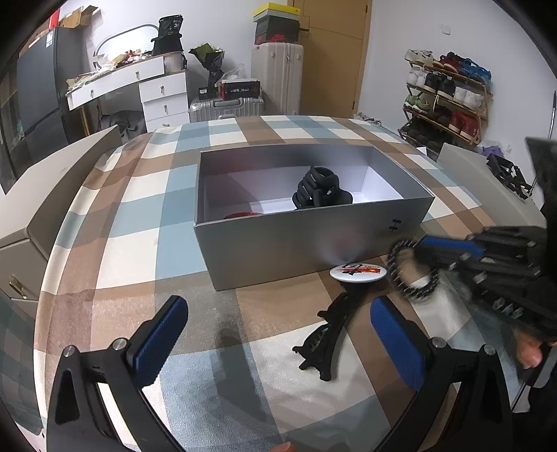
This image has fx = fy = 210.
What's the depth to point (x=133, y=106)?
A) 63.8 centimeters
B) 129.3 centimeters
B
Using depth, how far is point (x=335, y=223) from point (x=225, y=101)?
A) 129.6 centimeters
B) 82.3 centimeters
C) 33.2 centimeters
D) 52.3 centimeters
A
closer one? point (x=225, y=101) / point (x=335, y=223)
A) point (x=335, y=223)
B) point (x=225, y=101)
A
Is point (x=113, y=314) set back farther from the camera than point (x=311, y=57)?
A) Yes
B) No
B
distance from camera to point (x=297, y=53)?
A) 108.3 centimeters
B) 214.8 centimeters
A
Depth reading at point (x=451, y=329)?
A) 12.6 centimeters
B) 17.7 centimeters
A
